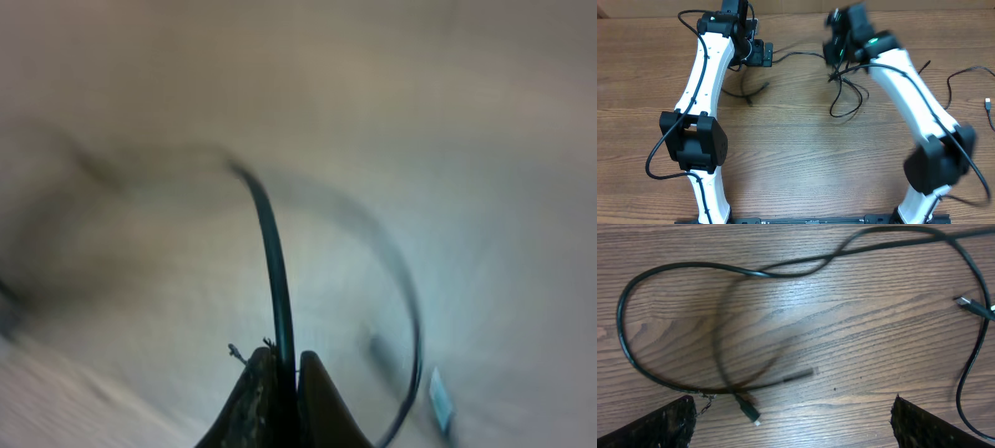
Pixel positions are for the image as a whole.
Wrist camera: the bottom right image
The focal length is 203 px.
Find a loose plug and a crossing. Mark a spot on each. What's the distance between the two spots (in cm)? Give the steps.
Loose plug: pixel (750, 412), depth ~ 24.4 cm
Crossing: pixel (832, 255), depth ~ 23.0 cm
Offset in the image plane ~ 20.7 cm
Depth offset = 24.4 - 23.0 = 1.4 cm
Total distance = sqrt(offset in the image plane**2 + depth offset**2) = sqrt(20.7**2 + 1.4**2) = 20.7 cm
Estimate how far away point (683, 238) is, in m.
0.207
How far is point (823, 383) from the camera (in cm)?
25.5
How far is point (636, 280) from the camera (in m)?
0.206
